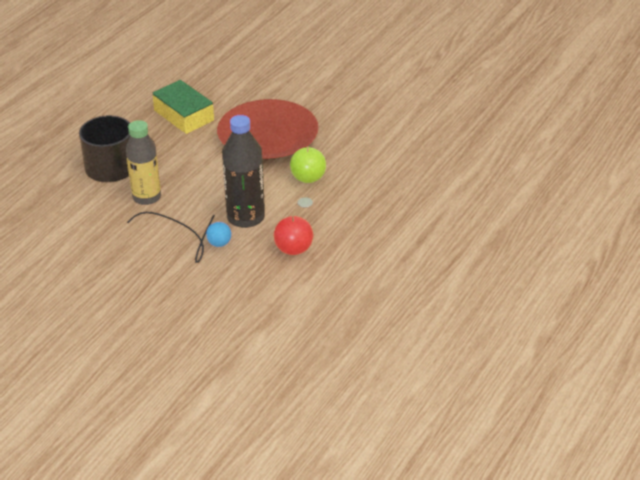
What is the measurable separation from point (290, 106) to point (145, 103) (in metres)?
0.271

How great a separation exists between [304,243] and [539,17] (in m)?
0.858

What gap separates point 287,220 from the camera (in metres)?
2.042

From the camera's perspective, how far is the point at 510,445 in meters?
1.763

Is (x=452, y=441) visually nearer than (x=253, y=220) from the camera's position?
Yes

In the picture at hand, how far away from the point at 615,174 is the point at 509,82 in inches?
12.53

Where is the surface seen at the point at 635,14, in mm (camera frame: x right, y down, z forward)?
(629, -449, 2607)

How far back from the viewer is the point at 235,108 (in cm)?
233.3

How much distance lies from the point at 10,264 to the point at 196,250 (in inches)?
11.49

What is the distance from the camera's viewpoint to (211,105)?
2.322 meters

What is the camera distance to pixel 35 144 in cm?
229.8

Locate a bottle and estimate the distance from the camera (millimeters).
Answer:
(142,165), 2112 millimeters

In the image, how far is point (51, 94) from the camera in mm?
2416

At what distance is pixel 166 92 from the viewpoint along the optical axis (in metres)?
2.343

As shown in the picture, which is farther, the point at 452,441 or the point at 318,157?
the point at 318,157

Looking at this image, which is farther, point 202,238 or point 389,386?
point 202,238

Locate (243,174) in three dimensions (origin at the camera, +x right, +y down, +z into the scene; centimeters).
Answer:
(-12.0, -10.2, 204.6)

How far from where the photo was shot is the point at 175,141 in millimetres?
2300
